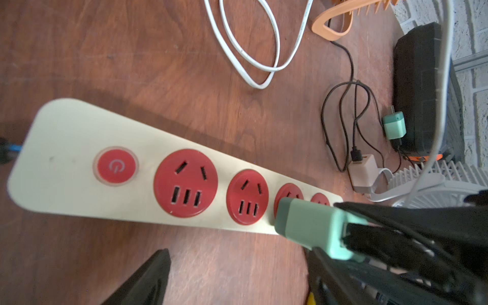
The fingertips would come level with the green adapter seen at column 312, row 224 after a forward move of 23 millimetres.
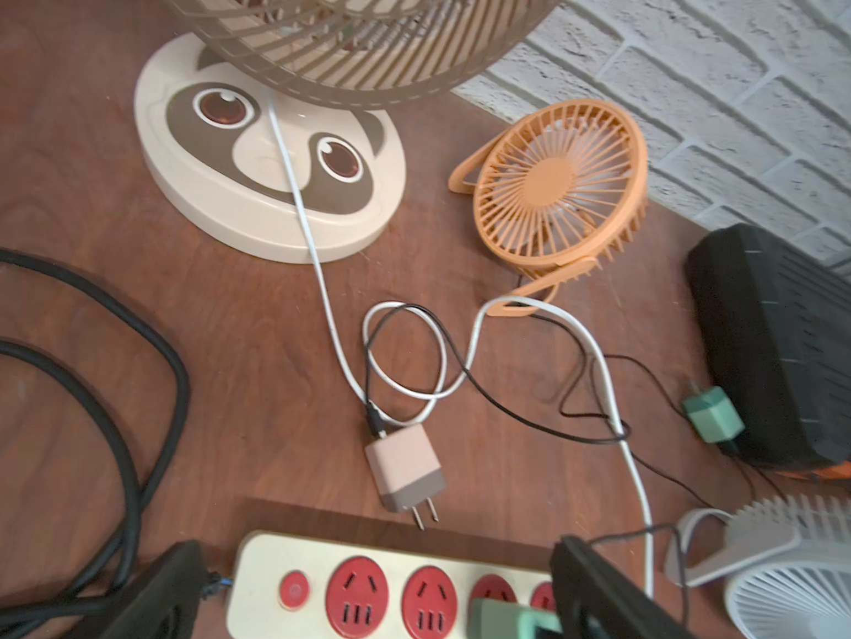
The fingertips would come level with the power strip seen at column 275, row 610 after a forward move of 48 millimetres.
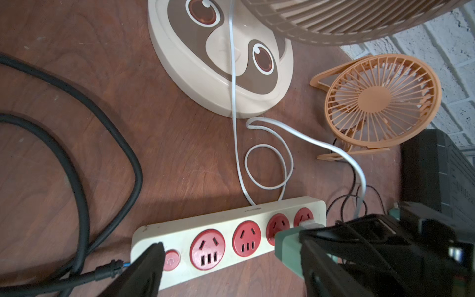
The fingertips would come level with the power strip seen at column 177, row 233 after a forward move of 36 millimetres.
